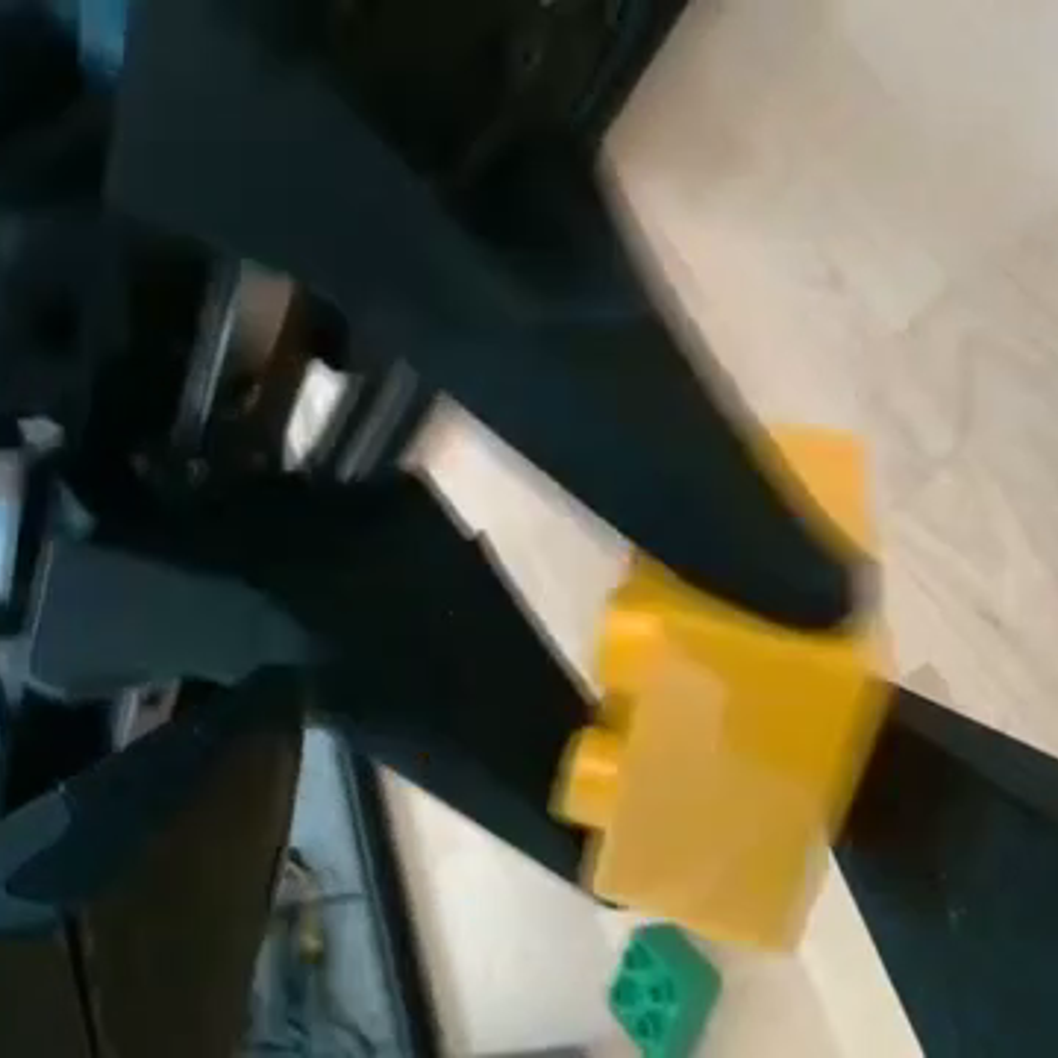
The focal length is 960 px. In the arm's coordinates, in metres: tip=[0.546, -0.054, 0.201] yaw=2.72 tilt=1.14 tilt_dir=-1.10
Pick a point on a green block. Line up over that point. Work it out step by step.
Green block: pixel (662, 997)
Where the gripper would land: (571, 703)
Gap right in the picture ≈ -0.198 m (as if seen from straight overhead; perspective puts the point's pixel right of the landing spot)
Gap up in the picture ≈ -0.081 m
Picture right, in the arm's axes = (cos(yaw), sin(yaw)) = (cos(2.72), sin(2.72)) = (-0.912, 0.409)
Picture up, in the arm's axes = (-sin(yaw), cos(yaw)) = (-0.409, -0.912)
Move = gap right × picture right + gap up × picture up = -0.198 × (-0.912, 0.409) + (-0.081) × (-0.409, -0.912) = (0.214, -0.007) m
Goal = tip + move = (0.546, -0.054) + (0.214, -0.007) = (0.760, -0.061) m
Distance to move = √(0.214² + (-0.007)²) = 0.214 m
Lined up before moving (within 0.02 m)? 0.214 ≥ 0.02, so no
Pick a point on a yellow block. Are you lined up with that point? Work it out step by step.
Yellow block: pixel (715, 765)
Where the gripper would land: (571, 703)
Gap right in the picture ≈ 0.027 m
Gap up in the picture ≈ -0.007 m
Picture right, in the arm's axes = (cos(yaw), sin(yaw)) = (cos(2.72), sin(2.72)) = (-0.912, 0.409)
Picture up, in the arm's axes = (-sin(yaw), cos(yaw)) = (-0.409, -0.912)
Move = gap right × picture right + gap up × picture up = 0.027 × (-0.912, 0.409) + (-0.007) × (-0.409, -0.912) = (-0.022, 0.017) m
Goal = tip + move = (0.546, -0.054) + (-0.022, 0.017) = (0.524, -0.037) m
Distance to move = √((-0.022)² + 0.017²) = 0.028 m
Lined up (within 0.02 m)? 0.028 ≥ 0.02, so no
